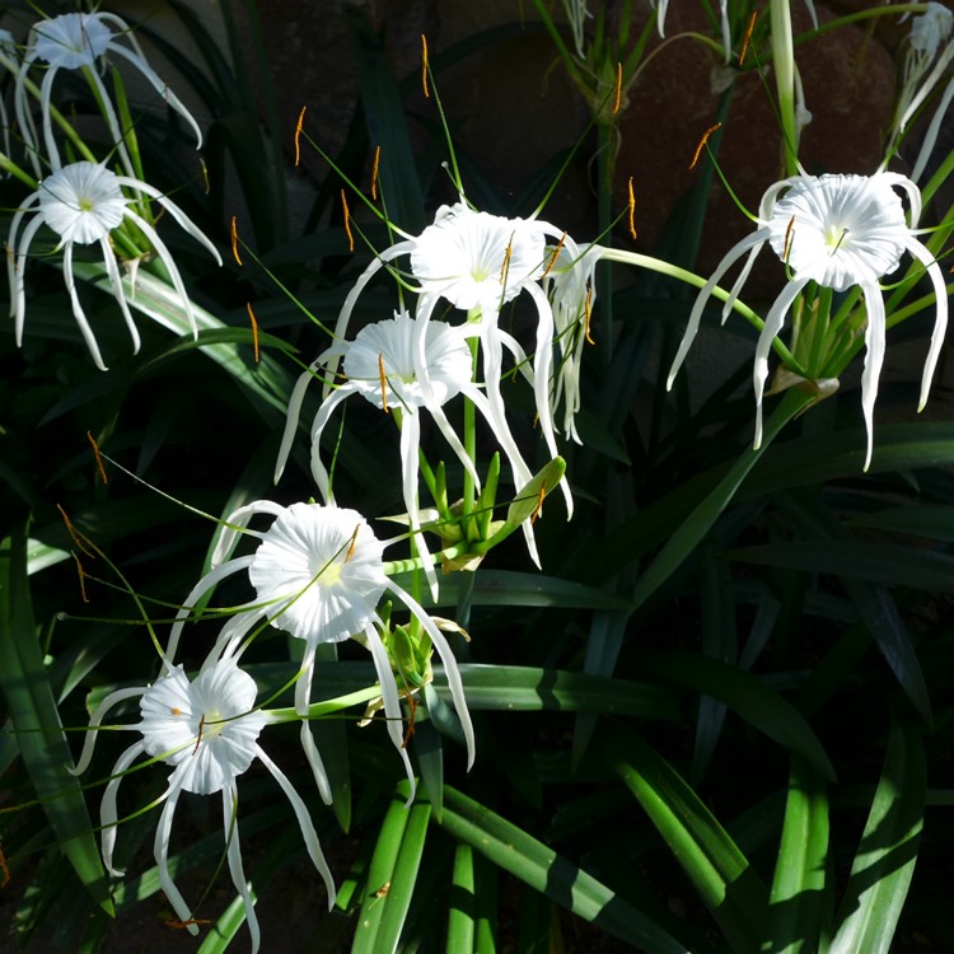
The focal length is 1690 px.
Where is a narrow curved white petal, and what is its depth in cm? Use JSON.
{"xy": [871, 360], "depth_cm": 59.4}
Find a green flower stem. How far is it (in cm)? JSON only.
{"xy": [700, 284], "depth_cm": 64.7}
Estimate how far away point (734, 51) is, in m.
0.83
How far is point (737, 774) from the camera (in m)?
0.97
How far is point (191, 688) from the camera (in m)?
0.59
